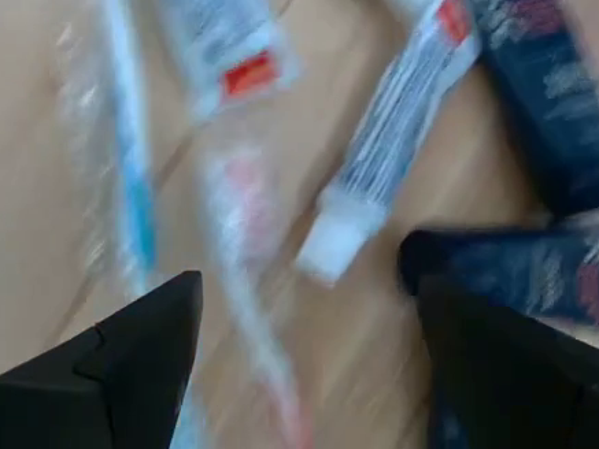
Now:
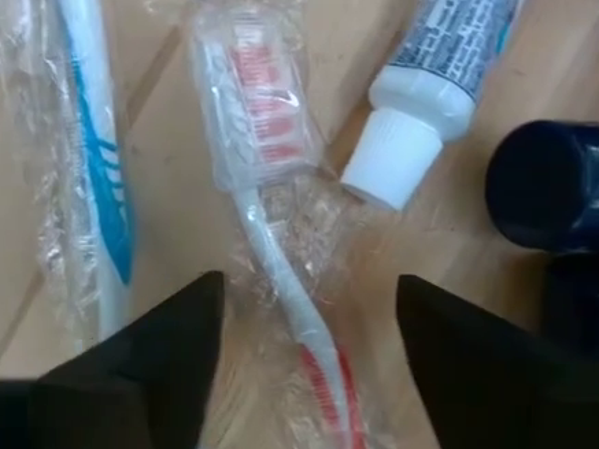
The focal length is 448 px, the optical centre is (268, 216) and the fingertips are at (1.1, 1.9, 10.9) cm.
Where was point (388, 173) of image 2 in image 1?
[329, 258]
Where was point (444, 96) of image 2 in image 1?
[366, 208]
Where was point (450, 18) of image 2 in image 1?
[372, 157]
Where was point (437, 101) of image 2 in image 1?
[362, 212]
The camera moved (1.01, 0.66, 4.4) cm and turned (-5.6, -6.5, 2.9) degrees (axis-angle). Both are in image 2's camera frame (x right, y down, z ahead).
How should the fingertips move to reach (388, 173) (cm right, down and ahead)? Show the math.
In image 1: (329, 258)
Lens distortion: small
Without the rotation = (329, 258) rotated by (5.6, 6.5, -2.9) degrees = (382, 210)
Parallax in y = 210 - 173 = 37 px
Pixels from centre = 210 - 216 = -6 px
Depth = (focal length × move down - pixels from centre × move ahead) / parallax = (448 × 0.66 - (-6) × 4.4) / 37 = (295.68 - (-26.4)) / 37 = 322.08 / 37 = 8.7 cm
Right of the camera = (x - centre x) × depth / focal length = (388 - 268) × 8.7 / 448 = 2.3 cm
Down from the camera = (y - centre y) × depth / focal length = (173 - 216) × 8.7 / 448 = -0.8 cm
From the fingertips = (right, down, depth) - fingertips = (2.3, -0.8, 8.7) - (1.1, 1.9, 10.9) = (1.2, -2.7, -2.2) cm
Would closing now pinch that exact spot? no
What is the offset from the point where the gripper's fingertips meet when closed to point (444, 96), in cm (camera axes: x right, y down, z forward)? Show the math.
In image 1: (366, 208)
Lens distortion: small
Without the rotation = (366, 208) rotated by (5.6, 6.5, -2.9) degrees = (420, 156)
Parallax in y = 156 - 96 = 60 px
Pixels from centre = 156 - 216 = -60 px
Depth = (focal length × move down - pixels from centre × move ahead) / parallax = (448 × 0.66 - (-60) × 4.4) / 60 = (295.68 - (-264)) / 60 = 559.68 / 60 = 9.3 cm
Right of the camera = (x - centre x) × depth / focal length = (444 - 268) × 9.3 / 448 = 3.7 cm
Down from the camera = (y - centre y) × depth / focal length = (96 - 216) × 9.3 / 448 = -2.5 cm
From the fingertips = (right, down, depth) - fingertips = (3.7, -2.5, 9.3) - (1.1, 1.9, 10.9) = (2.6, -4.4, -1.6) cm
Would closing now pinch that exact spot? no
